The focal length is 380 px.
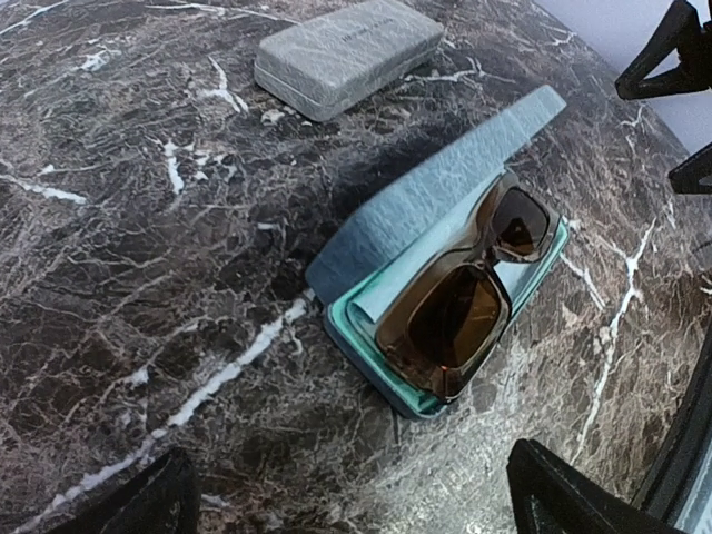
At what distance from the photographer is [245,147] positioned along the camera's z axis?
0.208 metres

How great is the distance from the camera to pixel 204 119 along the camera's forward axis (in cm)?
21.2

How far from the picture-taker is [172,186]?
0.612ft

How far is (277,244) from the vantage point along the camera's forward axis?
0.608 ft

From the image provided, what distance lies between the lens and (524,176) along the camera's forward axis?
256 mm

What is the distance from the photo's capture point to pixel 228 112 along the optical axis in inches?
8.58

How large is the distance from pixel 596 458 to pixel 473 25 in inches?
17.53

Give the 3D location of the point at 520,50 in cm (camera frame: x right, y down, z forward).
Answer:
(20.6, -25.8, 37.0)

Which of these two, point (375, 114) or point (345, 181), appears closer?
point (345, 181)

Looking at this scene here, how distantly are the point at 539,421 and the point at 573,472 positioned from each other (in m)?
0.120

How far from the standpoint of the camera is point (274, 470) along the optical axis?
13.9 cm

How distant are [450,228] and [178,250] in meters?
0.129

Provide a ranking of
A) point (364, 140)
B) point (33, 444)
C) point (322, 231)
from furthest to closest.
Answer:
point (364, 140)
point (322, 231)
point (33, 444)

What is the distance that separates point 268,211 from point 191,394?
0.098 metres

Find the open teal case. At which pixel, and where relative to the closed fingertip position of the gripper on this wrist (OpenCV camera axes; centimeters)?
(435,189), offset (2.4, -7.7, 1.8)

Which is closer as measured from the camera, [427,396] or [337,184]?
[427,396]

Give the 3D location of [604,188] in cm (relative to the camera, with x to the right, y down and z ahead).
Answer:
(23.1, -7.1, 28.2)

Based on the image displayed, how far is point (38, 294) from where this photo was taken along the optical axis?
14.3cm
